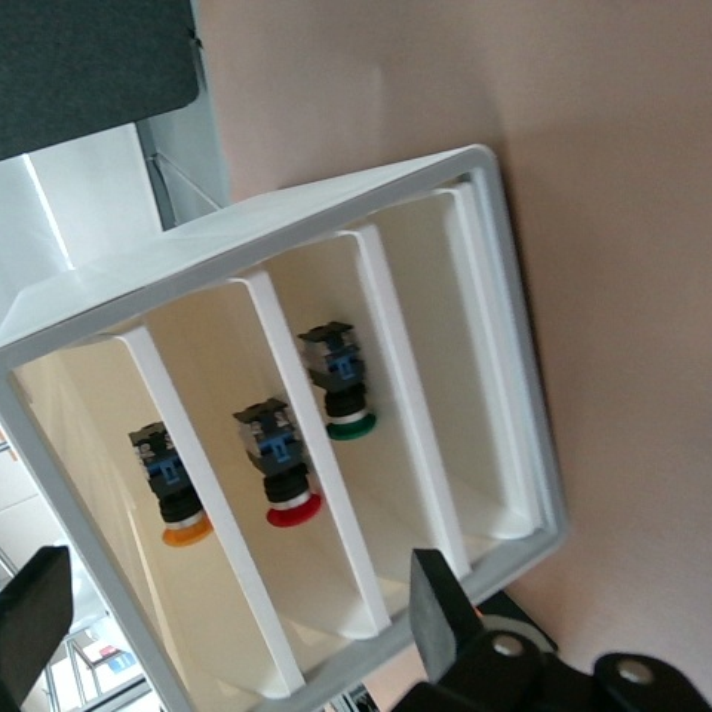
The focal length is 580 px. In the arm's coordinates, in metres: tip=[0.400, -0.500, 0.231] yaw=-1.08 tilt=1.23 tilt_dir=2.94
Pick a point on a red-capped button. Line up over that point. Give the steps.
Red-capped button: pixel (281, 465)
Going straight down, the gripper lands: right of the image
Gap right in the image ≈ -0.098 m
Gap up in the image ≈ -0.156 m
Image right, in the arm's axes = (cos(yaw), sin(yaw)) = (cos(-1.08), sin(-1.08)) = (0.471, -0.882)
Image up, in the arm's axes = (-sin(yaw), cos(yaw)) = (0.882, 0.471)
Move = gap right × image right + gap up × image up = -0.098 × (0.471, -0.882) + (-0.156) × (0.882, 0.471) = (-0.184, 0.013) m
New position = tip + move = (0.400, -0.500) + (-0.184, 0.013) = (0.216, -0.487) m
Length of the move = √((-0.184)² + 0.013²) = 0.184 m
Lined up already (within 0.02 m)? 0.184 ≥ 0.02, so no
